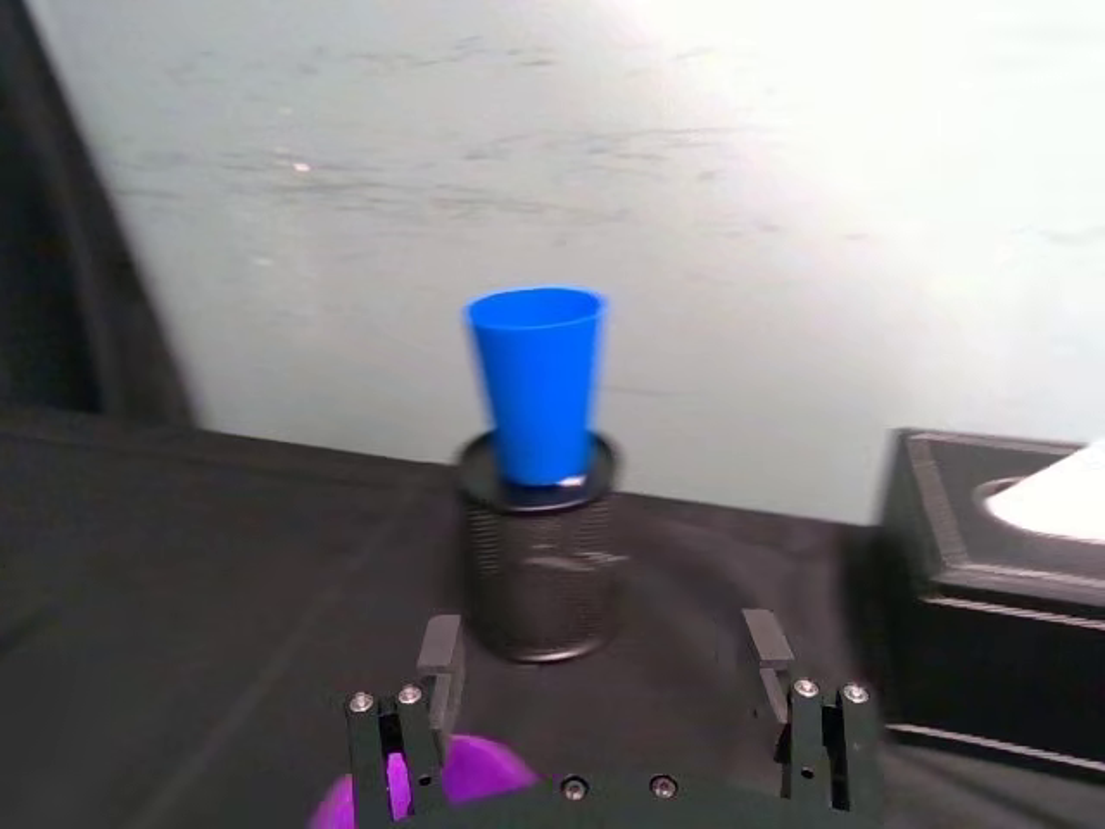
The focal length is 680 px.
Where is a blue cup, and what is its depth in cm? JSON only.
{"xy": [536, 335], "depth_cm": 27.9}
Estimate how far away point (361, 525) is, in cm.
45.8
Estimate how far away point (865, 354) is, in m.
0.633
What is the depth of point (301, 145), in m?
0.743
